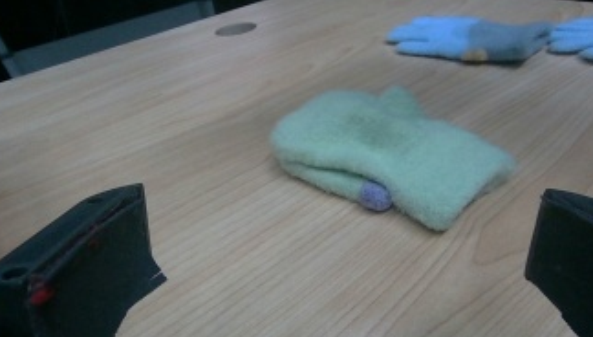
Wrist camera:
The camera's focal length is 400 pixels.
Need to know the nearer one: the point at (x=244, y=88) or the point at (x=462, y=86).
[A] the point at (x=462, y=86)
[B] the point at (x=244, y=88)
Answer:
A
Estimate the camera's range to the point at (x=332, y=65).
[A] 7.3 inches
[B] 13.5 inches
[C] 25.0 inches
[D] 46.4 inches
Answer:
B
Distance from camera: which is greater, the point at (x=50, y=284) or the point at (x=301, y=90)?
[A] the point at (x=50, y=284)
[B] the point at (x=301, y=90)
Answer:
B
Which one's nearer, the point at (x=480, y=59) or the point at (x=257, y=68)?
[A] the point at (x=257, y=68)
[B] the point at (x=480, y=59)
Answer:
B
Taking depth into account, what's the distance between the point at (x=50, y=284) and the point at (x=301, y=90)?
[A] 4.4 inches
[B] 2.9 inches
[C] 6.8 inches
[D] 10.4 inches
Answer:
D
